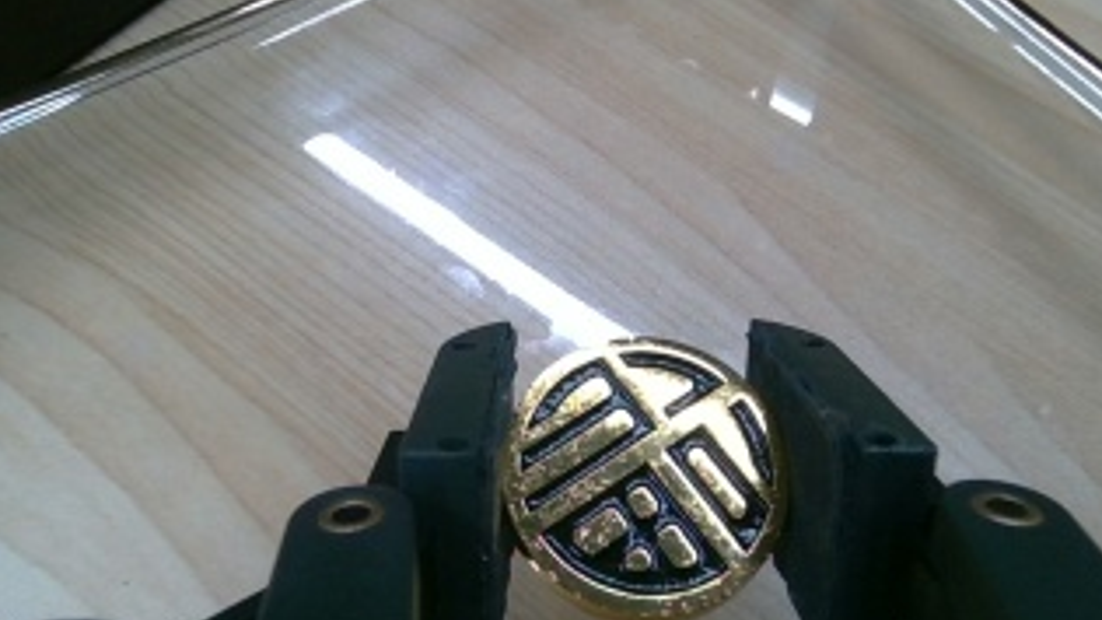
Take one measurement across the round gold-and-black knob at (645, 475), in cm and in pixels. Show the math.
Actual size: about 3.2 cm
Opposite edges: (645, 338), (645, 618)
Apparent size = 618 - 338 = 280 px
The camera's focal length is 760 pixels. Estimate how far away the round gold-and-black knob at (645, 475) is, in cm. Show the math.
Distance = focal length * actual size / apparent size = 760 * 3.2 / 280 = 8.7 cm
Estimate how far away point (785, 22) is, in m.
0.18
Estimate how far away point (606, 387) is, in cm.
9.2
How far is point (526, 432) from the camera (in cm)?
9.0
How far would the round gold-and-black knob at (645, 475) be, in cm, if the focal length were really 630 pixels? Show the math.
Distance = focal length * actual size / apparent size = 630 * 3.2 / 280 = 7.2 cm
